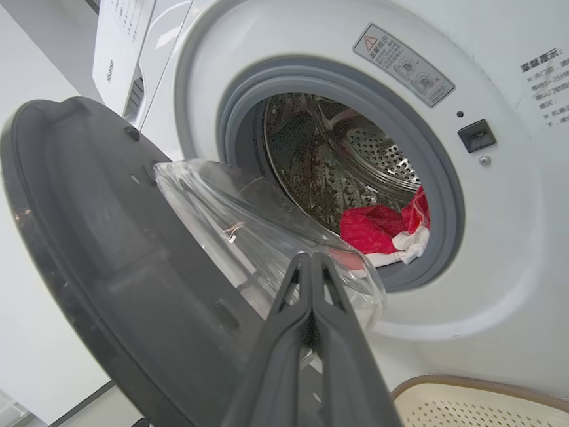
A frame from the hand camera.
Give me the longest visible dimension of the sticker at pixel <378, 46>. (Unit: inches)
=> 3.3 inches.
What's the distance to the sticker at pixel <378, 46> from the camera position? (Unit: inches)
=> 10.1 inches.
